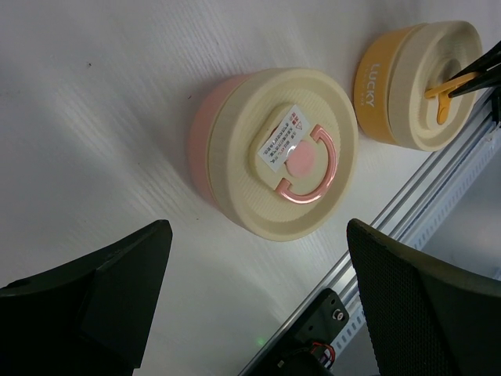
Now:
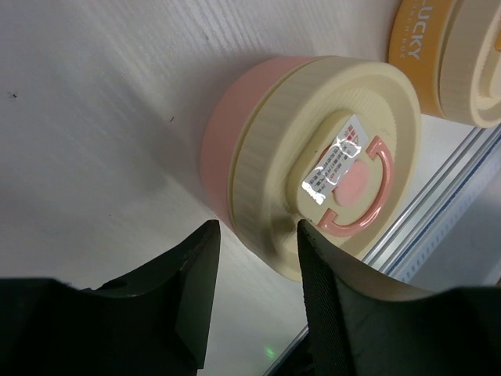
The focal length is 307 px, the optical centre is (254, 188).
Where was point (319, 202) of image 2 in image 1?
moved
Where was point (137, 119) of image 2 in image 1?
[167, 91]
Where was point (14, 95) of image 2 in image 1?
[92, 62]
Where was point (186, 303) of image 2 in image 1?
on the gripper
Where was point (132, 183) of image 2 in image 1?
[158, 139]
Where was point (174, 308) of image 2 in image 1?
on the gripper
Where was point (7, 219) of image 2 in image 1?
[71, 149]
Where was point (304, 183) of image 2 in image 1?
moved
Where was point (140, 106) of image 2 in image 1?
[170, 83]
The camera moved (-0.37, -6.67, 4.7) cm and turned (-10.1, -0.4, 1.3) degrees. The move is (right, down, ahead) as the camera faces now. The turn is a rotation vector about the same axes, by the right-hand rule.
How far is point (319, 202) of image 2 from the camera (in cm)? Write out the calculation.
In image 1: it moved, so can't triangulate
Depth by eye ≈ 14.4 cm
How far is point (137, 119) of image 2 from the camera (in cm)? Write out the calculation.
In image 1: (167, 91)
Lens distortion: small
Corrected for the turn = (167, 91) rotated by (10.1, 0.4, -1.3) degrees = (160, 30)
Parallax in y = 30 - 119 = -89 px
Pixels from centre = 30 - 188 = -158 px
Depth = (focal length * move down - pixels from centre * move ahead) / parallax = (307 * (-6.67) - (-158) * 4.7) / (-89) = (-2047.69 - (-742.6)) / (-89) = -1305.09 / (-89) = 14.7 cm
